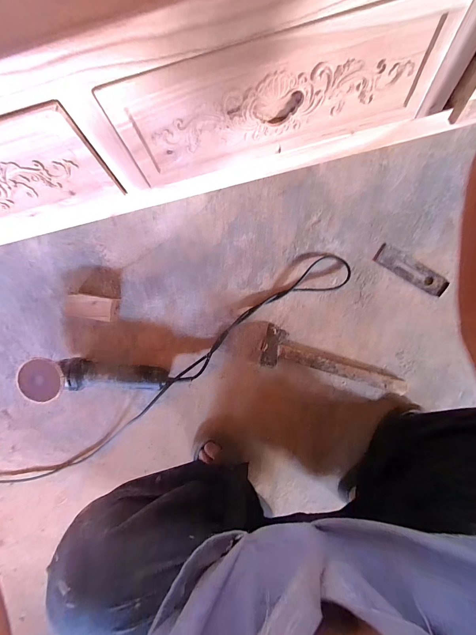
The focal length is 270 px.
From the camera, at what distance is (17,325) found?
0.668 meters

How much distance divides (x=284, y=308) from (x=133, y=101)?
1.468 feet

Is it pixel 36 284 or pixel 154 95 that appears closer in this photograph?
pixel 154 95

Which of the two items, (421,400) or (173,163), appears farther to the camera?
(421,400)

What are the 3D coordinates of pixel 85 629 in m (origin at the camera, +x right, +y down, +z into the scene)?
(-0.148, 0.302, 0.265)

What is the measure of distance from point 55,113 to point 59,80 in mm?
30

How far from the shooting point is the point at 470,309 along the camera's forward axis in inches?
8.74

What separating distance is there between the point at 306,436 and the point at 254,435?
12.5cm

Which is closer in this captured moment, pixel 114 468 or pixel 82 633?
pixel 82 633

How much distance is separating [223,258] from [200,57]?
373 millimetres

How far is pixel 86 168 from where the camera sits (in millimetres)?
336

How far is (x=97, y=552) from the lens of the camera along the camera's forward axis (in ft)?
0.931

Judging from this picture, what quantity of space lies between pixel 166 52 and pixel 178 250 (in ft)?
1.281

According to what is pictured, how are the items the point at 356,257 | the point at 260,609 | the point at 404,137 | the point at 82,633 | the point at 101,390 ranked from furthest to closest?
the point at 101,390
the point at 356,257
the point at 404,137
the point at 82,633
the point at 260,609

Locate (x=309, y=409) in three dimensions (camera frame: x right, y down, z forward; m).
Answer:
(0.169, 0.217, 0.643)

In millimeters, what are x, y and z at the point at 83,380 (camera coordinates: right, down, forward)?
(-335, 137, 594)

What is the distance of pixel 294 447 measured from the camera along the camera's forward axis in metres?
0.656

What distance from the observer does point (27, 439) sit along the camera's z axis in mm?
702

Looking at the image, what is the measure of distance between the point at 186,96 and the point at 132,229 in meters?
0.384

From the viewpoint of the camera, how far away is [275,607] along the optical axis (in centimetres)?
17.6

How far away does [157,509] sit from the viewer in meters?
0.334

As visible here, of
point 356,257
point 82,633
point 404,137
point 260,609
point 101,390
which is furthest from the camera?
point 101,390

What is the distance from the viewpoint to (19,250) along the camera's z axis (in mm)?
636
